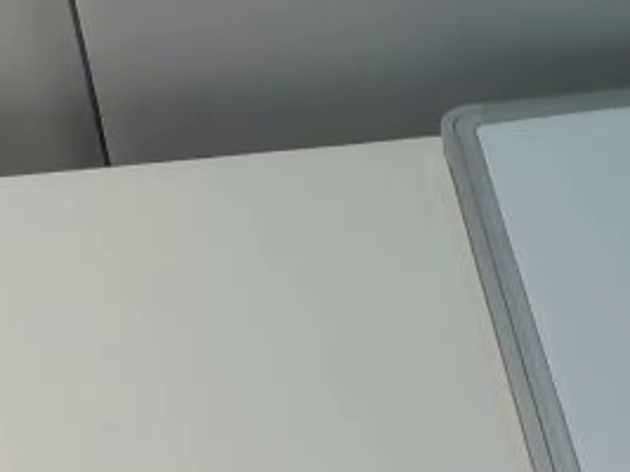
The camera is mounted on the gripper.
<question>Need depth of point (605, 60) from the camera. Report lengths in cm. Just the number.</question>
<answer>80.9</answer>
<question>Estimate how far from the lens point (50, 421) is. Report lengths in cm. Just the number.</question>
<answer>63.5</answer>
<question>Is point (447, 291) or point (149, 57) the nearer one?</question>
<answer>point (447, 291)</answer>
